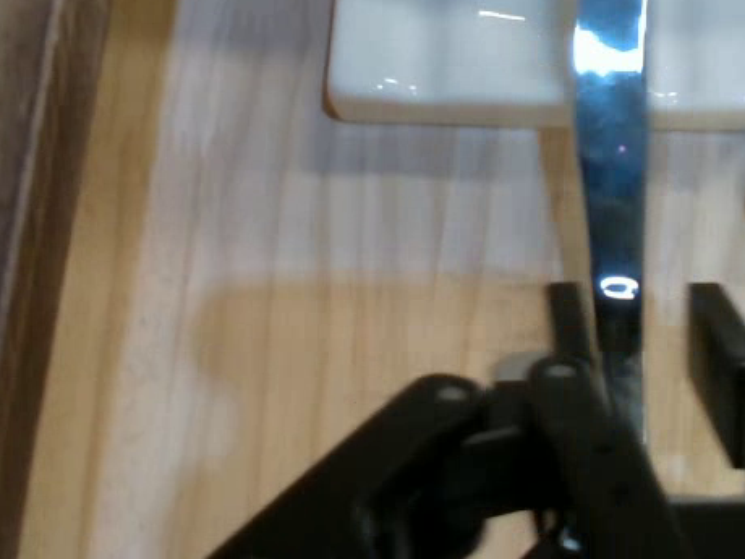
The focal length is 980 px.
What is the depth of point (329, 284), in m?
0.246
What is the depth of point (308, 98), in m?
0.254
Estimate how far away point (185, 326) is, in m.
0.246
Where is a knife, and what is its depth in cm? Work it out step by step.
Position in the image: (609, 36)
Edge pixels: (575, 105), (645, 107)
Size in the image = sqrt((645 - 575)**2 + (107 - 105)**2) = 70 px
Real size ~ 1.6 cm
Depth = focal length * real size / size in the image = 980 * 1.6 / 70 = 22.4 cm
